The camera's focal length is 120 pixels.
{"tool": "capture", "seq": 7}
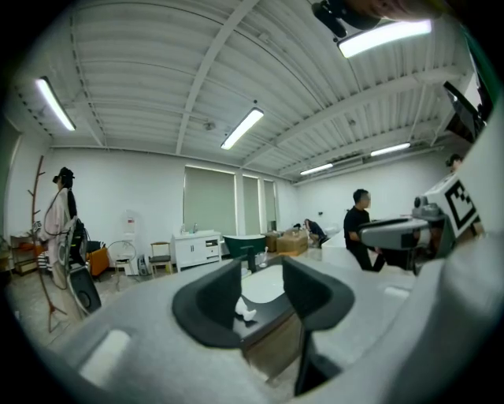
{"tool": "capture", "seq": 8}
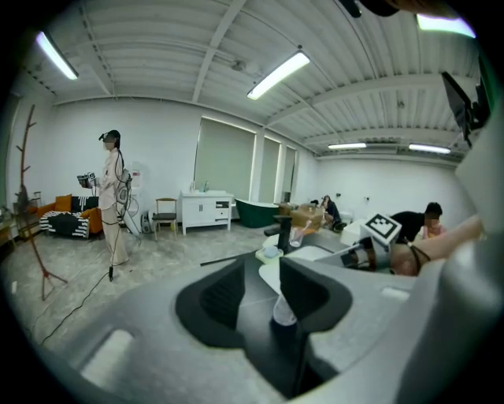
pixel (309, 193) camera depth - 4.71 metres
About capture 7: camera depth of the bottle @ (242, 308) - 0.36 metres
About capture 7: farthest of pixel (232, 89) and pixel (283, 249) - Pixel (283, 249)
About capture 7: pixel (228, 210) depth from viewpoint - 3.38 metres
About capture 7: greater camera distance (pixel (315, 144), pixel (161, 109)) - Pixel (315, 144)
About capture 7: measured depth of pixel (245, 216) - 3.72 metres
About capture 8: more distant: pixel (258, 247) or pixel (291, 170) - Pixel (291, 170)
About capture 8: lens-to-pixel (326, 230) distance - 3.10 metres
